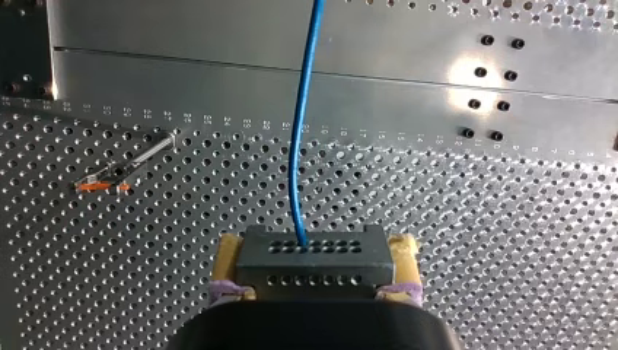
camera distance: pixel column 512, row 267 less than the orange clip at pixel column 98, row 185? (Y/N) N
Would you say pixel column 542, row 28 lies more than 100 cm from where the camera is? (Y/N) N
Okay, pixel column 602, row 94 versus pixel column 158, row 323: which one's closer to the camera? pixel column 602, row 94
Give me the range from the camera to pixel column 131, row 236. about 48.4 cm
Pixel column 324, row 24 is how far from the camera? about 41.8 cm
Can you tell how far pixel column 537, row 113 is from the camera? about 44.7 cm
